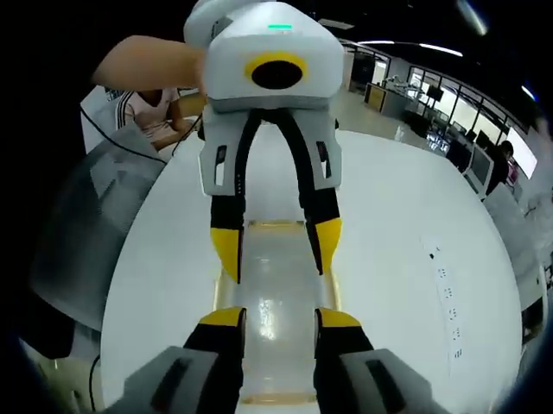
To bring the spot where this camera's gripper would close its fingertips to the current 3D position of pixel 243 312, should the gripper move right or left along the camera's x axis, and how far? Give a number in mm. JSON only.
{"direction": "left", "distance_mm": 33}

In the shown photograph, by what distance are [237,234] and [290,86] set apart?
100 millimetres

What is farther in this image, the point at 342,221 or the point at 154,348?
the point at 342,221

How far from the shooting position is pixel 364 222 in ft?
0.993

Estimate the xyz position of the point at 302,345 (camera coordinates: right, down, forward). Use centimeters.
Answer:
(2.9, 14.9, 18.1)

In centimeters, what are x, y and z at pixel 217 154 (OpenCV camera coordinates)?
(-4.2, -4.6, 11.5)

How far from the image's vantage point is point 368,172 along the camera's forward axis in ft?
1.338

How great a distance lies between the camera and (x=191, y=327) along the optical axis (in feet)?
0.610

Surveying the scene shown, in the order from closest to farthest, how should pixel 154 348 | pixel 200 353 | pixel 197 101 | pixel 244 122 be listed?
pixel 200 353 → pixel 244 122 → pixel 154 348 → pixel 197 101

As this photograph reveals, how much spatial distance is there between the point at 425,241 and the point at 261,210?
334 mm

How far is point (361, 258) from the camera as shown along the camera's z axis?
0.258 m

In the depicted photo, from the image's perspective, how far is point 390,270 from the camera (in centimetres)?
24.4

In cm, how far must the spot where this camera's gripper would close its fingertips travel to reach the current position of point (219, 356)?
7.8

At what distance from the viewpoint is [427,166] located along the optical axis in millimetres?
489

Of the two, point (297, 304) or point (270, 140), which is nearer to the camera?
point (297, 304)

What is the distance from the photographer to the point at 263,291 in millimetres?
225

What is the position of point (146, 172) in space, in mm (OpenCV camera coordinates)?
(-314, -117, 340)

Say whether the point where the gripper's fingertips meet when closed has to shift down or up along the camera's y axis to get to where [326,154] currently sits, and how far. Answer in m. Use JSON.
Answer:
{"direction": "up", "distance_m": 0.103}

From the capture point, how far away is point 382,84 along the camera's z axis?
139.38 inches

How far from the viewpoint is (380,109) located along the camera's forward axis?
138.89 inches

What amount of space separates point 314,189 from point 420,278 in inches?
10.62

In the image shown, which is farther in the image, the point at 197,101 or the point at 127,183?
the point at 197,101

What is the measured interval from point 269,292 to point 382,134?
3546 mm

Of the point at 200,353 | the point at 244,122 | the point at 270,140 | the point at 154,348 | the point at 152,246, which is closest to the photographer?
the point at 200,353

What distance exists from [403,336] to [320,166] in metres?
0.258

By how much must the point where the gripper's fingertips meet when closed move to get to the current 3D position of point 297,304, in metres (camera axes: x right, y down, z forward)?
(0.013, 0.051, 0.087)

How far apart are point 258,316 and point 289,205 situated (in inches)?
7.60
